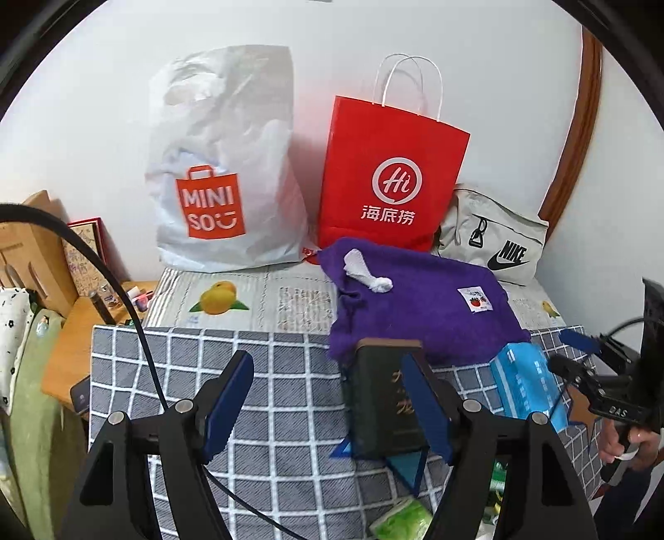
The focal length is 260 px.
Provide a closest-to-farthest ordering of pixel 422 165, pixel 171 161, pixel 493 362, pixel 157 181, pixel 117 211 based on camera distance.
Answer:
pixel 171 161 → pixel 157 181 → pixel 493 362 → pixel 422 165 → pixel 117 211

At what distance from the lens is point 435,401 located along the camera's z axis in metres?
0.077

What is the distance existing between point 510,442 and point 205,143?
1.087ft

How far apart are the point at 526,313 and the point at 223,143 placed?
633 mm

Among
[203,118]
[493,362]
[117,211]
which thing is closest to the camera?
[203,118]

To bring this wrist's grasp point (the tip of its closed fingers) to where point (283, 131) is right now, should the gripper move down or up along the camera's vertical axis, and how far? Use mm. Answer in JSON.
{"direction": "up", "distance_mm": 218}

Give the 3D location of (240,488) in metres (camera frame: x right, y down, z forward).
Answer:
(-0.085, 0.195, 0.182)

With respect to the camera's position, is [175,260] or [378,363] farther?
[175,260]

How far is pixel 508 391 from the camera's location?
27.6 centimetres

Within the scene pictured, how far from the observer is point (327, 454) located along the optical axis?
0.739 feet

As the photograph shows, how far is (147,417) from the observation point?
0.208 feet

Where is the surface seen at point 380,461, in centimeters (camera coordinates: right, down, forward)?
(5.7, 18.5, 22.6)

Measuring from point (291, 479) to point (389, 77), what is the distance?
0.618m

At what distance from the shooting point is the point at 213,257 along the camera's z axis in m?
0.351

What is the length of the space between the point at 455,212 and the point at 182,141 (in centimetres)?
49.5

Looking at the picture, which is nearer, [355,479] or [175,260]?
[355,479]

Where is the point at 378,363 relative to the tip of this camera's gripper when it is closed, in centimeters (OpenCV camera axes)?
(5.1, 4.0, 11.6)

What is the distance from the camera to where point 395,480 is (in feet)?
0.683

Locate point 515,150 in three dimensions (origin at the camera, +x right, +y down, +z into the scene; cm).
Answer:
(48.1, -35.5, 44.9)

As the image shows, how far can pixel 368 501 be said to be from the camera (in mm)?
188

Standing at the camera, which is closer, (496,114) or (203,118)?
(203,118)

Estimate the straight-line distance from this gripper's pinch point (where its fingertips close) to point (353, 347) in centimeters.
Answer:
14.5

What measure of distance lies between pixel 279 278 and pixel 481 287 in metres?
0.396

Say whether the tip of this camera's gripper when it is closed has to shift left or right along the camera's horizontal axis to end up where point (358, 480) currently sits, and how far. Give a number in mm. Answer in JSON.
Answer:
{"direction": "right", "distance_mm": 32}

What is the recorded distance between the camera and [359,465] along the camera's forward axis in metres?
0.220

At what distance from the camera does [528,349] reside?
0.286m

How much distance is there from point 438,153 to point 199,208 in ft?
1.195
